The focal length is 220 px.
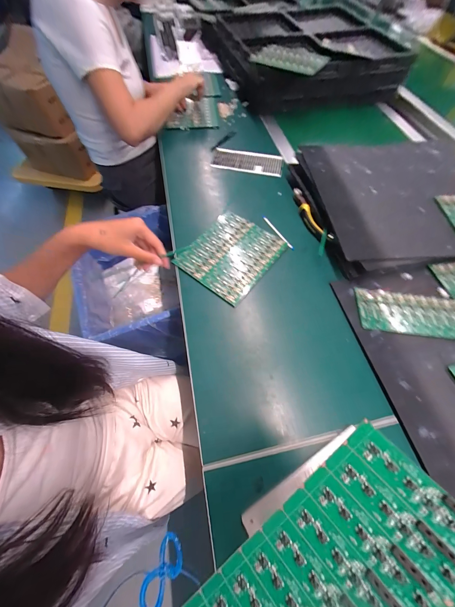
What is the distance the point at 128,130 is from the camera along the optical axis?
0.619 metres

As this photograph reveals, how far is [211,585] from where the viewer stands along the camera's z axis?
0.532 feet

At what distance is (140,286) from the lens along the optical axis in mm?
748

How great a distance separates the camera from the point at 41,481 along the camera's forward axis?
218 mm

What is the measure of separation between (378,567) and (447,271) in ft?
1.742

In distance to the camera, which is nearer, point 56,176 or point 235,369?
point 235,369

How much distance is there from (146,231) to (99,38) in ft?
1.778

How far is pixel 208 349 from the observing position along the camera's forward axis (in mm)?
396

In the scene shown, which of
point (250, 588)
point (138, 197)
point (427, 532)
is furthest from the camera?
point (138, 197)

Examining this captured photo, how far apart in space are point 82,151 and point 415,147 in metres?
1.386

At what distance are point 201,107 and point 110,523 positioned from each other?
3.400 ft

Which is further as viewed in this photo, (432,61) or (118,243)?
(432,61)

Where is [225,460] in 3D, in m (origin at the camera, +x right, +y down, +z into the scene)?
(-0.004, 0.228, 0.317)

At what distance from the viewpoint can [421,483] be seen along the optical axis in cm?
13.9

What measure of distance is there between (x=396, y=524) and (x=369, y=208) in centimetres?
54.5

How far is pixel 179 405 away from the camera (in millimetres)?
468

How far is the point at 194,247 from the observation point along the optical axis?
0.469 m

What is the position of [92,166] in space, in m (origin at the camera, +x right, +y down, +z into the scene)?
(-0.733, -0.743, 1.193)

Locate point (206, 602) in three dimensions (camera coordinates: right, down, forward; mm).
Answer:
(-15, 218, 160)

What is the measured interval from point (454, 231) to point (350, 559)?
0.606m

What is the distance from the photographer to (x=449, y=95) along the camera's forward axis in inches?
43.01

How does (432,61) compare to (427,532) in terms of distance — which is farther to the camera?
(432,61)

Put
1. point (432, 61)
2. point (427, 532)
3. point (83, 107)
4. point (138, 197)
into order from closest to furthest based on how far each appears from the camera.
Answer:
point (427, 532), point (83, 107), point (138, 197), point (432, 61)
